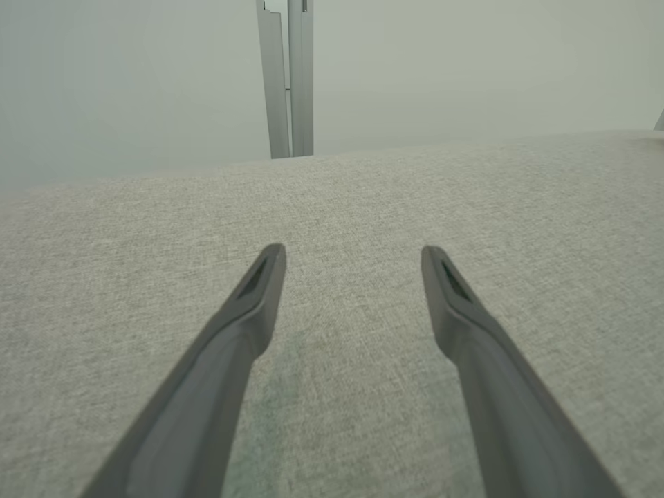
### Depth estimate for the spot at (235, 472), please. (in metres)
0.089 metres

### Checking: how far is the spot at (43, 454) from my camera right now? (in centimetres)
9.0 centimetres

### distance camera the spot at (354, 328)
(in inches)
4.9 inches

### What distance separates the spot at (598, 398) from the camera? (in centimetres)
10.5 centimetres

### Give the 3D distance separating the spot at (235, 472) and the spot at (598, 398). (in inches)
4.4 inches

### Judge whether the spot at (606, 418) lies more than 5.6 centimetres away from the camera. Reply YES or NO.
YES

